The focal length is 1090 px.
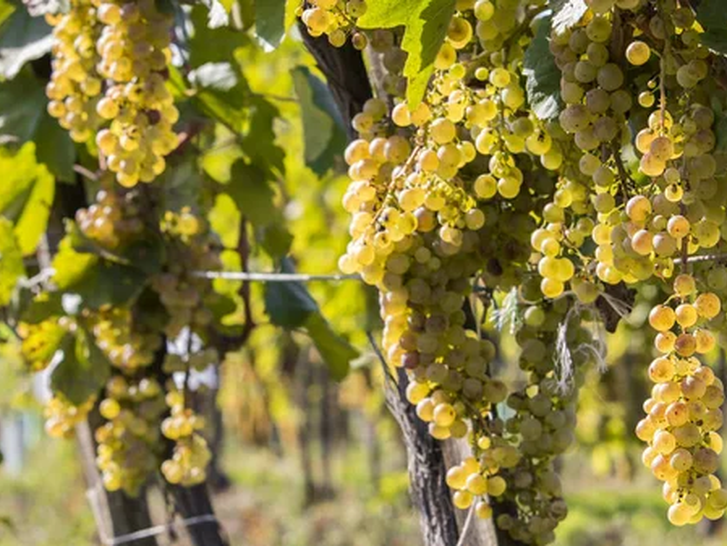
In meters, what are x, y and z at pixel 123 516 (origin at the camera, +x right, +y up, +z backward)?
(-0.48, -0.48, -2.18)

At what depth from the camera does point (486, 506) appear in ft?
3.87

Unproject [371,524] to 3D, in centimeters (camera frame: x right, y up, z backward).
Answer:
(7, -219, -953)

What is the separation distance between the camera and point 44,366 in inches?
79.4

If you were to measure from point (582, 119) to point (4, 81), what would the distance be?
1.52 m

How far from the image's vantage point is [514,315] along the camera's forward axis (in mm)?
1208

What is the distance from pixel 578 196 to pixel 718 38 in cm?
21

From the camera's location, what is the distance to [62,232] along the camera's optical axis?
2264 mm

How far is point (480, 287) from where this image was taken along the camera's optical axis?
1340mm

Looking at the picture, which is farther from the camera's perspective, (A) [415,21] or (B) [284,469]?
(B) [284,469]

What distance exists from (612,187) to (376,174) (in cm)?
25

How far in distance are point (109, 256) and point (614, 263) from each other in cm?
116

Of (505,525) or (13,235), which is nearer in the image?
(505,525)

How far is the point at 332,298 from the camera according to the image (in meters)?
2.73

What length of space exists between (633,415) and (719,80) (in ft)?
29.6

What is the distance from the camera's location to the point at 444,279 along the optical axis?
3.79 ft

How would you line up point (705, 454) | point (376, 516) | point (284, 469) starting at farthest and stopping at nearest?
point (284, 469)
point (376, 516)
point (705, 454)

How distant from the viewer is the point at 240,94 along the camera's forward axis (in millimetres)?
1926

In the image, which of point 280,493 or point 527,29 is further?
point 280,493

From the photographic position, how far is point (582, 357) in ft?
4.09

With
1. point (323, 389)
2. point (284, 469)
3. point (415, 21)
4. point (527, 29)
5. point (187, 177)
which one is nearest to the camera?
point (415, 21)

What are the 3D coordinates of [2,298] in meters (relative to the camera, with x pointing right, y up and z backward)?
(-0.74, -0.05, -2.22)

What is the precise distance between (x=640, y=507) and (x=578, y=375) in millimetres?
10185
